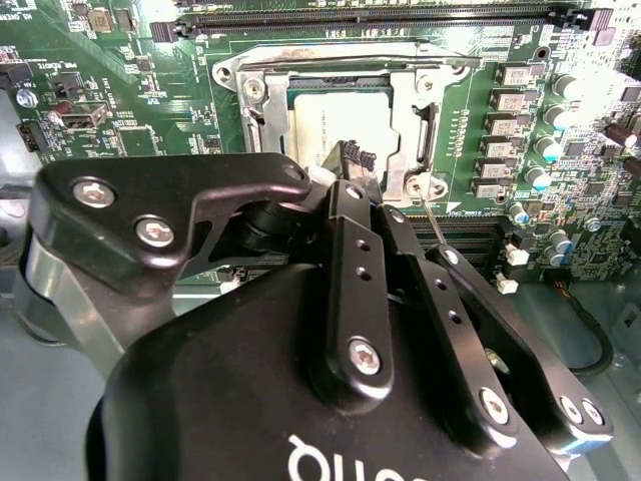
**Question:** Am I right that the spot at (226, 249) is closer to the camera than the spot at (146, 343), or not? Write 1 for yes and 0 for no.
**Answer:** 0

**Question:** Is the spot at (266, 393) or the spot at (551, 192) the nearer one?
**Answer:** the spot at (266, 393)

**Question:** I want to know how far the spot at (146, 343) is from the spot at (226, 249).
**Answer:** approximately 0.051 m

